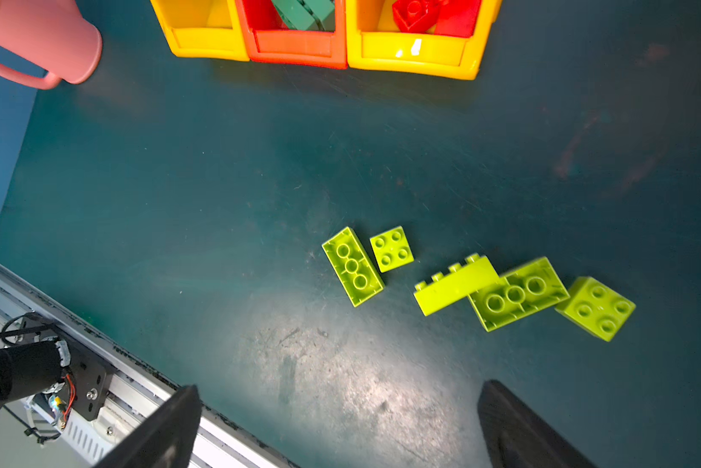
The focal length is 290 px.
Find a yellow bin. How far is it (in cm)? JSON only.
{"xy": [381, 48], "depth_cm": 26.5}
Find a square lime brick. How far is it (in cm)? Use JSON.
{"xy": [597, 307], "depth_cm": 21.6}
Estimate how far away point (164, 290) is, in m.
0.368
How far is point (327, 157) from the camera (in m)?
0.317
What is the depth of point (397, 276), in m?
0.281
